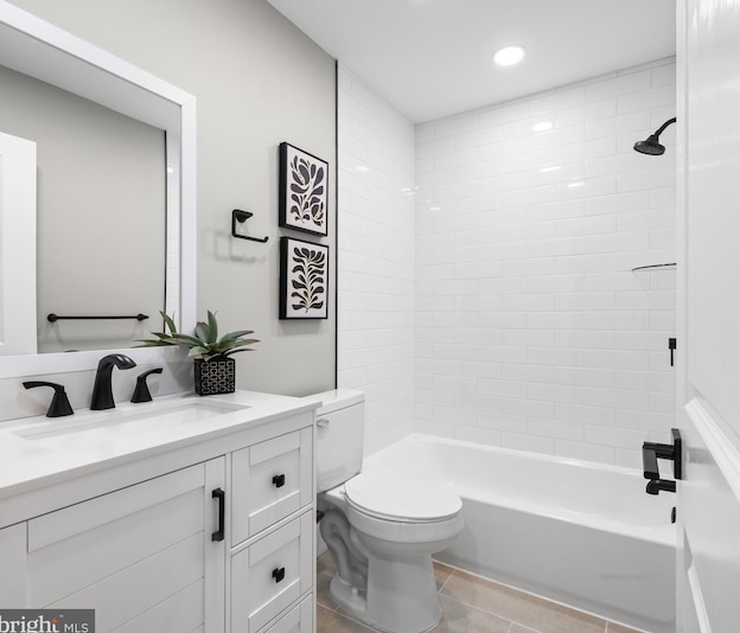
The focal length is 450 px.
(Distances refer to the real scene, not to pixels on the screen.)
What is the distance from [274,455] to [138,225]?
0.90 meters

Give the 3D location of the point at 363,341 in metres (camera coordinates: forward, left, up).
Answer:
(2.66, 0.04, -0.15)

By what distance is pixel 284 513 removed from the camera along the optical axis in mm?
1347

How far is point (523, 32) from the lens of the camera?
220 cm

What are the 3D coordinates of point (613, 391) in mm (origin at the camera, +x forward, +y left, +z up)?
(2539, -1387, -429)

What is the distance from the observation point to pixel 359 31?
2.21 metres

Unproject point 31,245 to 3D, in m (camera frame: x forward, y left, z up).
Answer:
(1.25, 0.95, 0.20)

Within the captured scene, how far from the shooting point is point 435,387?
3.11 metres

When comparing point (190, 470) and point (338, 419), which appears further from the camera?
point (338, 419)

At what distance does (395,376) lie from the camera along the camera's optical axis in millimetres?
2967

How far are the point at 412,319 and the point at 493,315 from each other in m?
0.58

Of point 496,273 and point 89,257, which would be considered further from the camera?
point 496,273

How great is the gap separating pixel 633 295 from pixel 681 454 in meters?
2.01

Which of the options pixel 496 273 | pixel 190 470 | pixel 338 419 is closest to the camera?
pixel 190 470

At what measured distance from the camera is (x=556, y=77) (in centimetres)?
259

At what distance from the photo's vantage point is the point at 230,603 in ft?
3.85

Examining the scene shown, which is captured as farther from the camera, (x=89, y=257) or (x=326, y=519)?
(x=326, y=519)

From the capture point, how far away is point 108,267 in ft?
4.69

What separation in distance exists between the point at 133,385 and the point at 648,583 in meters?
2.13

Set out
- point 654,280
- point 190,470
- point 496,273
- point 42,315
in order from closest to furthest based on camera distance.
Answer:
1. point 190,470
2. point 42,315
3. point 654,280
4. point 496,273

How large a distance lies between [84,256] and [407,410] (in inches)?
88.4

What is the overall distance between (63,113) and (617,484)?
2959 mm

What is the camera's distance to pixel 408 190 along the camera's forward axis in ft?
10.3
